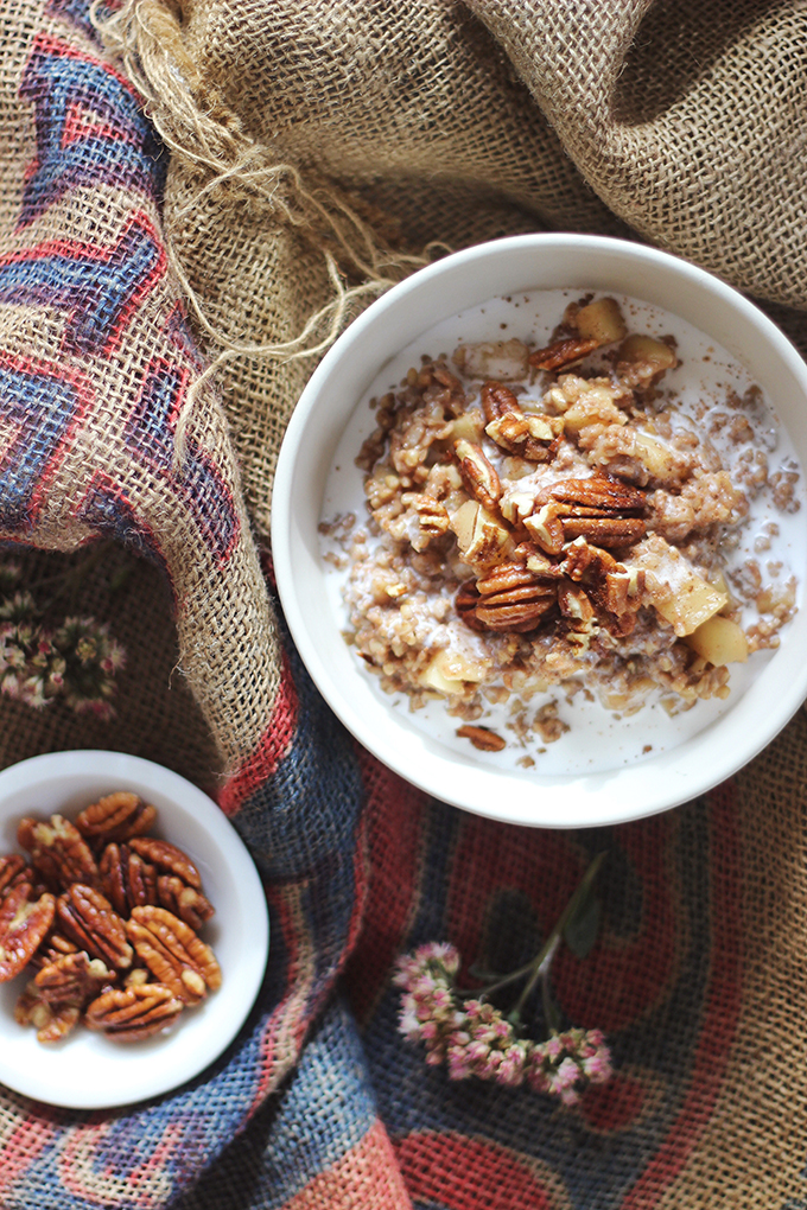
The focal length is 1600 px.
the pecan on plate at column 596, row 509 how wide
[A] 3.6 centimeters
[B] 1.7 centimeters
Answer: [B]
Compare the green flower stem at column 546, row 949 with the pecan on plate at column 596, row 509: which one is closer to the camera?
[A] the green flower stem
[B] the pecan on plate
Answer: [B]
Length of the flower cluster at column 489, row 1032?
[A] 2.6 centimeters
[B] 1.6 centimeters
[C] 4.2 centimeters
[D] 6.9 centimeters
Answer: [D]
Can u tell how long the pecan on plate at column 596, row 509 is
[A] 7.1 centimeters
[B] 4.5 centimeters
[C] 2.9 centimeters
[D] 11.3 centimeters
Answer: [C]
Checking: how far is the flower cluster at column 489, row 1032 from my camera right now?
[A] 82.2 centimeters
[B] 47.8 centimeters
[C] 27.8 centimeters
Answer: [B]
